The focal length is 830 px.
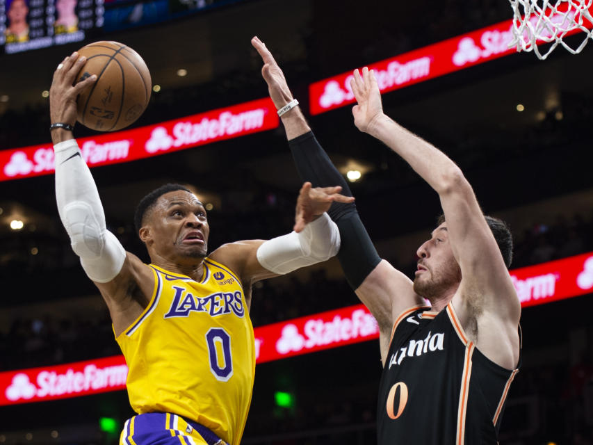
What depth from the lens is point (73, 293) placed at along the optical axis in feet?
62.1

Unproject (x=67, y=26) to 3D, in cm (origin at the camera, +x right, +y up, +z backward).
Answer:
(-486, 417, -1763)

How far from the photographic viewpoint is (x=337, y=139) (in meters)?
17.8

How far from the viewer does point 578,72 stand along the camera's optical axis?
1659cm

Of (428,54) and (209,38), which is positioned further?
(209,38)

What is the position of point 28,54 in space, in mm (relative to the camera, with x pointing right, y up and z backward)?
(-6997, 4377, -21642)

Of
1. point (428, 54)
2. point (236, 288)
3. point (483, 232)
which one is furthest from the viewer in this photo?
point (428, 54)

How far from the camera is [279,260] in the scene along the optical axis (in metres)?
4.07

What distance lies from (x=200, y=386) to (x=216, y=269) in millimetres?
672

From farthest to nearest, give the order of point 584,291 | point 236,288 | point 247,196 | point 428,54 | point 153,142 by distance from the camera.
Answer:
1. point 247,196
2. point 153,142
3. point 428,54
4. point 584,291
5. point 236,288

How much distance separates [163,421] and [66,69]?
1.59m

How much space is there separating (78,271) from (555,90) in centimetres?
1118

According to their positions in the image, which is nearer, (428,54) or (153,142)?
(428,54)

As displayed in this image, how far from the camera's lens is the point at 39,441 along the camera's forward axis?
2153cm

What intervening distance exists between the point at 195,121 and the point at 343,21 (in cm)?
477

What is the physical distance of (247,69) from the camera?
21997 mm

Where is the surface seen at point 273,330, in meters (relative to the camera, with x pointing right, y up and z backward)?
(-0.39, -1.85, -14.20)

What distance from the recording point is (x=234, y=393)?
3.69 meters

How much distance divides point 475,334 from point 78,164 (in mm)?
1792

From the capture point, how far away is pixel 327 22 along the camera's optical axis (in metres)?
19.6

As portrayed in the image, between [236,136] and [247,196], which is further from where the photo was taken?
[247,196]

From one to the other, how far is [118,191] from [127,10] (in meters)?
4.96

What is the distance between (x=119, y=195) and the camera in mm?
21537
